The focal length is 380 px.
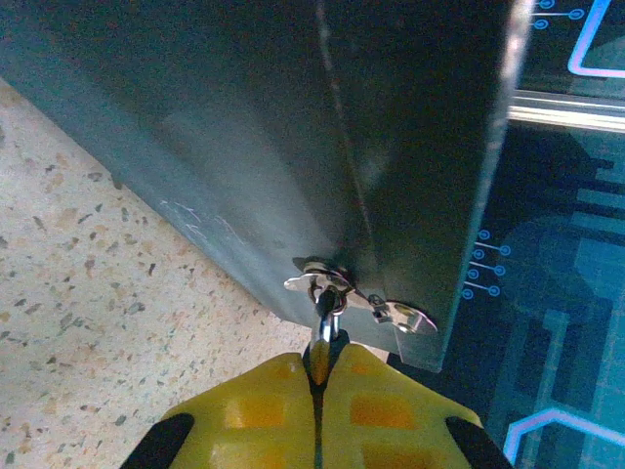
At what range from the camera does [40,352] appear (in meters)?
0.09

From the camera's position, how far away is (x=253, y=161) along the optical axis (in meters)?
0.06

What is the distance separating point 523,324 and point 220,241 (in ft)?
2.15

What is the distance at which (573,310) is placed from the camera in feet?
1.98

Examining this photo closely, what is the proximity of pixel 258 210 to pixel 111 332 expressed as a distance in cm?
6.2

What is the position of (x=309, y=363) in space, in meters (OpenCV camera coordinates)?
(-0.001, 0.028, 0.083)

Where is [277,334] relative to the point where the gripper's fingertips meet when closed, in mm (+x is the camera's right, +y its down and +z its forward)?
(-20, 20, 110)

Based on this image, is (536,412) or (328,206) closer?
(328,206)

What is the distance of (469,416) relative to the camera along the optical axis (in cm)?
6.2

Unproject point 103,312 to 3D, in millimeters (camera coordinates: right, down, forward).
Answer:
(-55, 21, 99)

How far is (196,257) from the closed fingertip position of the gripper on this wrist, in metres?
0.06

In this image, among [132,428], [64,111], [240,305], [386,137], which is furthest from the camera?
[240,305]

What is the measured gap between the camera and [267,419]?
7.1cm

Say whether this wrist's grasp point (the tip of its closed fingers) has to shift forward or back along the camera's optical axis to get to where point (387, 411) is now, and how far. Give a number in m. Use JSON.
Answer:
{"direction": "back", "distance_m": 0.022}

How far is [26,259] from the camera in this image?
7.9 centimetres

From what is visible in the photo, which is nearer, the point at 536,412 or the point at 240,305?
the point at 240,305

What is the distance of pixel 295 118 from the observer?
0.154 ft

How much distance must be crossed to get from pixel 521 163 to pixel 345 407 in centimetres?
74.9

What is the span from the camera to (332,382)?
0.239 ft

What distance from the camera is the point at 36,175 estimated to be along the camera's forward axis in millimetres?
77

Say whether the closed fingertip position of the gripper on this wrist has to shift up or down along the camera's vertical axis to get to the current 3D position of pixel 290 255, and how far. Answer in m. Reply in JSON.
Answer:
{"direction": "up", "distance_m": 0.029}

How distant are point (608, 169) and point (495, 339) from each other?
34.9cm

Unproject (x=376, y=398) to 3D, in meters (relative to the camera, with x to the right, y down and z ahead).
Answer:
(0.012, 0.030, 0.070)

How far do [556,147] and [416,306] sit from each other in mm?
741

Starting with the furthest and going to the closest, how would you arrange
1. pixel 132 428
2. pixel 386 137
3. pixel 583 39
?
pixel 583 39
pixel 132 428
pixel 386 137

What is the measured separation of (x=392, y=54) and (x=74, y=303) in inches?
3.65

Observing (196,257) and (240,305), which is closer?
(196,257)
